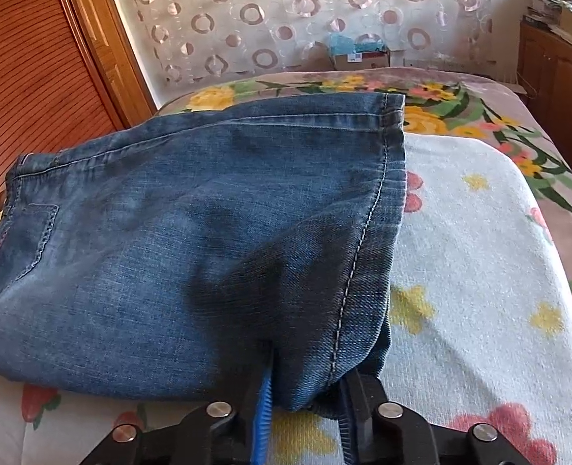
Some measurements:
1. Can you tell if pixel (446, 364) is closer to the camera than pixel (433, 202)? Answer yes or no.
Yes
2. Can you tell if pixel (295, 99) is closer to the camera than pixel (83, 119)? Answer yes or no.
Yes
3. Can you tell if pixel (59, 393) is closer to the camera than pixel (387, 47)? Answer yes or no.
Yes
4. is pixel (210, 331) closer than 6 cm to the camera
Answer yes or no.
No
